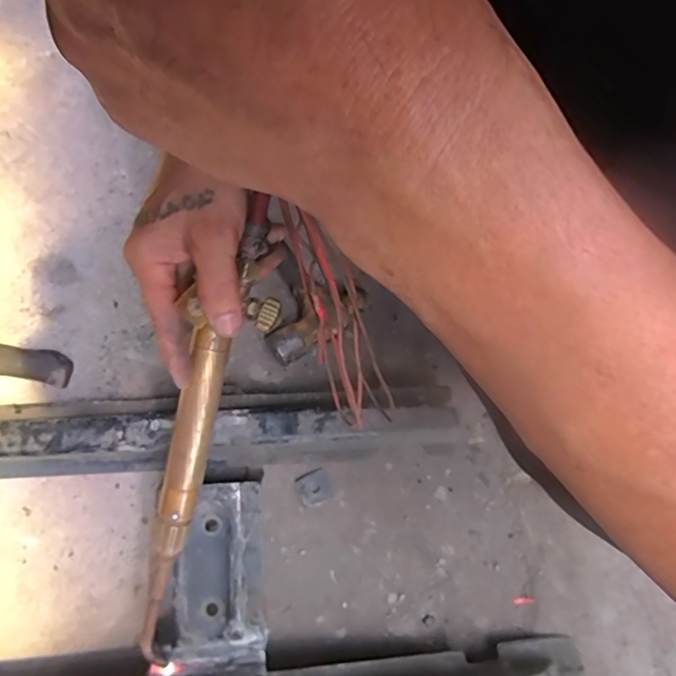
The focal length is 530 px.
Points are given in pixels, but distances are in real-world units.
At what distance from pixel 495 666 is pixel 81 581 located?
1.332 feet

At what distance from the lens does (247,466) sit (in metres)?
0.513

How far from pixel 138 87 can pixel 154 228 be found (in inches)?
7.46

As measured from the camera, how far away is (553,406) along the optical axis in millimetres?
124

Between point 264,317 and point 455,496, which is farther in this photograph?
point 455,496

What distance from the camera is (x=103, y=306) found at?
1.967 ft

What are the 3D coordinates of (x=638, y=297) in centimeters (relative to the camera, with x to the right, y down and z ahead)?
(6.0, -0.8, 10.6)

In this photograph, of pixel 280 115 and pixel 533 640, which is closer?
pixel 280 115

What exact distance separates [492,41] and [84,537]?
1.927 feet

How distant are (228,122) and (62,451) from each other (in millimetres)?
463

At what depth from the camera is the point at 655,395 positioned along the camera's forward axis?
0.113 m

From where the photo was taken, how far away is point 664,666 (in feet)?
1.597

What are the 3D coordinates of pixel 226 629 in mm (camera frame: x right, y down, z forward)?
(-95, 248, 453)

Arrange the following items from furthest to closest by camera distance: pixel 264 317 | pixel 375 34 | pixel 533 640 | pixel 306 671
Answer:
1. pixel 533 640
2. pixel 306 671
3. pixel 264 317
4. pixel 375 34

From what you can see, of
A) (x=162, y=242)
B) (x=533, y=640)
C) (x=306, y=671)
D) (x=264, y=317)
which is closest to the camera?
(x=162, y=242)

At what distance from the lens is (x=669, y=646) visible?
49.1 centimetres

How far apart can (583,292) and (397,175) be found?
1.73 inches

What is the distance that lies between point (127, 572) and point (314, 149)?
0.541 metres

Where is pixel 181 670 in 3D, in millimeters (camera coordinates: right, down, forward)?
(-131, 278, 445)

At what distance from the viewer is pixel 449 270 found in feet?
0.381

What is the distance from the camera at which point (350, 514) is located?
0.553 metres

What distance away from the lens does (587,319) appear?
10.8cm

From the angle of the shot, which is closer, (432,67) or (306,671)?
(432,67)
